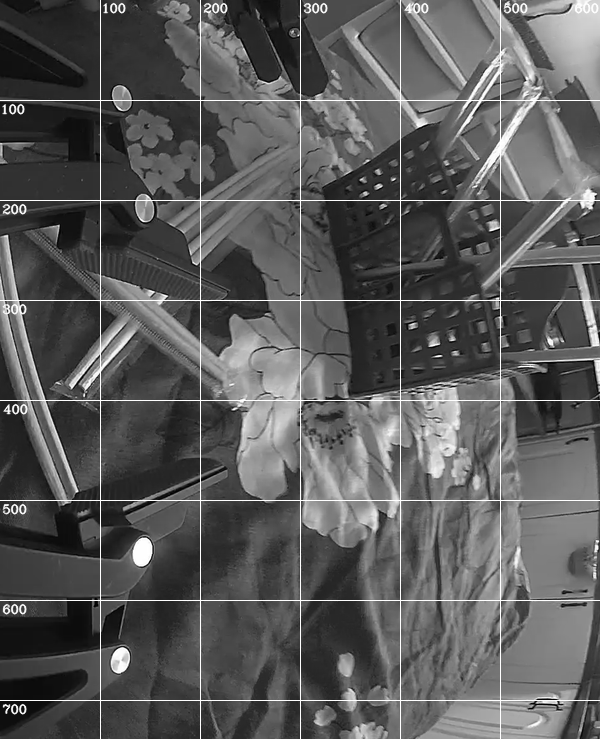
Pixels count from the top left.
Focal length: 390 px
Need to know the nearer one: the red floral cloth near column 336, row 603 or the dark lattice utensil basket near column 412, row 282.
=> red floral cloth
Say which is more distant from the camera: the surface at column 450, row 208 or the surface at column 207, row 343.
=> surface at column 450, row 208
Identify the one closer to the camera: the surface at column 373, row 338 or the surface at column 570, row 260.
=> surface at column 570, row 260
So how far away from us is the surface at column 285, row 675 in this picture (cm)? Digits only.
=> 16.5
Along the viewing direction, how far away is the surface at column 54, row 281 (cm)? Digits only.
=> 13.6
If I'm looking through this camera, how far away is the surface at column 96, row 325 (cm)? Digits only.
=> 14.7
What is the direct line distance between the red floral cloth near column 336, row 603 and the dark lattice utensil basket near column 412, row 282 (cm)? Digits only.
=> 20.3
